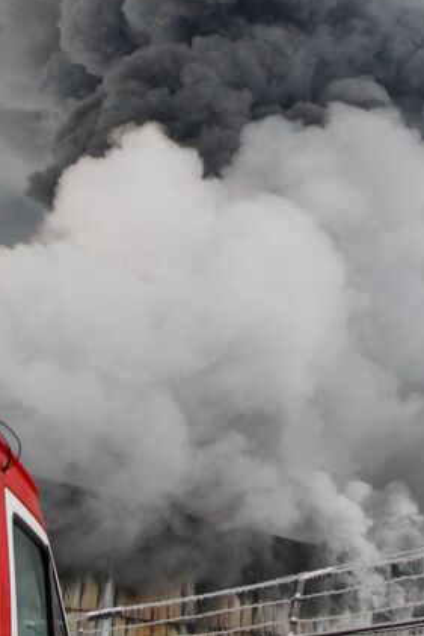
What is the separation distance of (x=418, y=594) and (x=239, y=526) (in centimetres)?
1027

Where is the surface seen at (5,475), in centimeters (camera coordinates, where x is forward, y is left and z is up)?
(270, 57, -42)

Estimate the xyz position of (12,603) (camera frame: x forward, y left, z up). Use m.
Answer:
(2.59, 0.51, -0.72)

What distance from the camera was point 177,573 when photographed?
4808cm

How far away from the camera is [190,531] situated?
4984 centimetres

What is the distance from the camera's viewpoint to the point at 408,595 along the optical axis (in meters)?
50.4

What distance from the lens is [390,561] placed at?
21.3 feet

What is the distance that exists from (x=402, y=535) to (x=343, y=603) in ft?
25.4

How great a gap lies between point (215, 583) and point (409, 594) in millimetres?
9908

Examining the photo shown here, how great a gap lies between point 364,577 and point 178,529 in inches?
370

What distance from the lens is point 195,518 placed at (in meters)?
50.3

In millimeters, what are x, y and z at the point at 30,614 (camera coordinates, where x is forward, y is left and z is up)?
(2810, 503, -809)

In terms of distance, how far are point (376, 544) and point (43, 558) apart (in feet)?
191

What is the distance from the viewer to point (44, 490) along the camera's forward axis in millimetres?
45605

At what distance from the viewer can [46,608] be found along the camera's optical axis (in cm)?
303

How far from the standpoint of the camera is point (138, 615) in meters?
39.6

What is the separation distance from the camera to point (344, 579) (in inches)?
2065
